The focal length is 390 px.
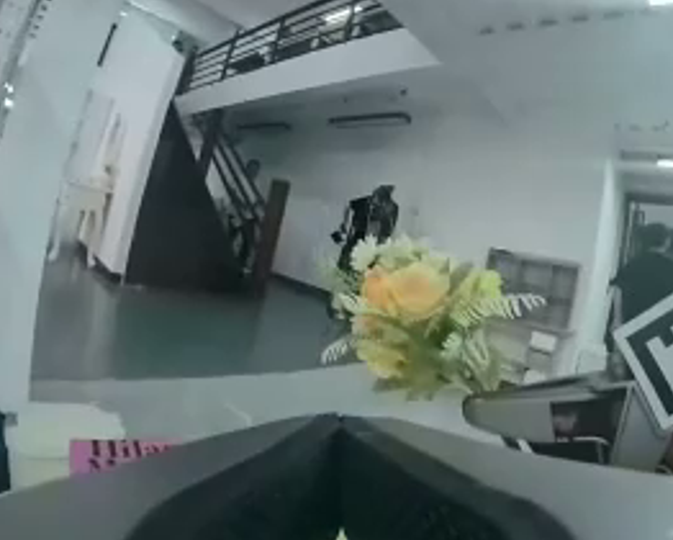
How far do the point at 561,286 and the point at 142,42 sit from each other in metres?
5.018

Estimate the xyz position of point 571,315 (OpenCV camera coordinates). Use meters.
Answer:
(2.052, 0.441, 3.109)

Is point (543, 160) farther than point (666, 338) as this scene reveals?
Yes

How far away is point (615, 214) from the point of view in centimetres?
363.0

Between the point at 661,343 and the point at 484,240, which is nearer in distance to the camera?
the point at 661,343

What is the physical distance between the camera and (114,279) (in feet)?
10.098

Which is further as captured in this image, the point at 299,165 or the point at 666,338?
the point at 299,165

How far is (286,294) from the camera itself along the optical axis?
4.516 meters

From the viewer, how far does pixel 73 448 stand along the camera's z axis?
0.406m

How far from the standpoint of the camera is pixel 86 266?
333.4cm

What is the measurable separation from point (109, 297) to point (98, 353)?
1.124 meters

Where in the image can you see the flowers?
(412, 309)

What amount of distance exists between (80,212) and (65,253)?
544 millimetres

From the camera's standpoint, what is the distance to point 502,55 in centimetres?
274.9

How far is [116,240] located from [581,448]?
3497 millimetres

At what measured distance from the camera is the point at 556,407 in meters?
0.233

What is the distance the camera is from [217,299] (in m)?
3.522

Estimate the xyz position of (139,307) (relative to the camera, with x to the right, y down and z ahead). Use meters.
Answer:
(-1.403, 0.291, 2.637)
